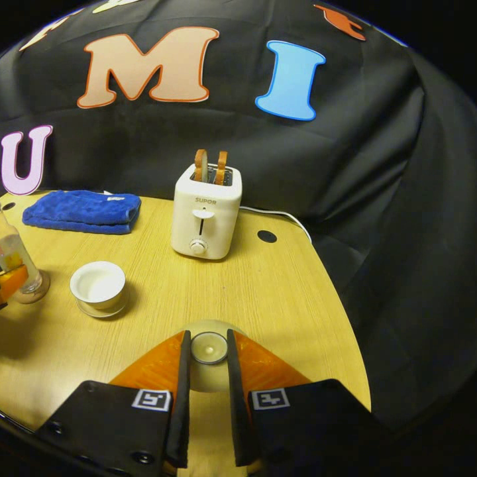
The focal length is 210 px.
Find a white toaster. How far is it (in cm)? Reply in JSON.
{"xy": [205, 214], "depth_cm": 36.5}
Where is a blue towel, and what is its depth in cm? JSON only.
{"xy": [81, 211], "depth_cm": 48.8}
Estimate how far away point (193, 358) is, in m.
0.12
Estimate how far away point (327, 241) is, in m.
0.66
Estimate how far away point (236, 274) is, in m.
0.43
